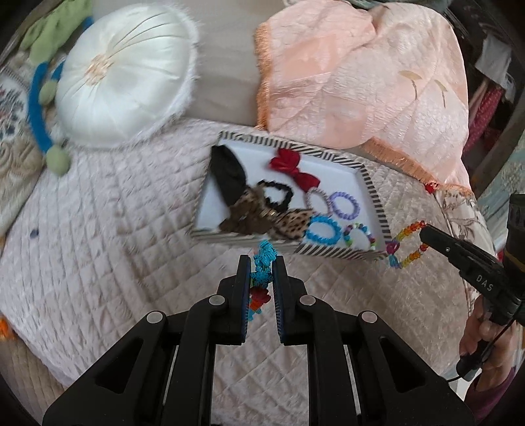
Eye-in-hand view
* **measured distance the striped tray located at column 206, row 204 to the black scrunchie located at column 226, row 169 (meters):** 0.064
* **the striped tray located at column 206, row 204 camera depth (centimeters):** 30.9
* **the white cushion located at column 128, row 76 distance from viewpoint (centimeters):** 25.8
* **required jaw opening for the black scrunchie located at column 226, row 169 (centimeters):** 4.7
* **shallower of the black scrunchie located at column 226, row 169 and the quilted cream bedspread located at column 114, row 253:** quilted cream bedspread
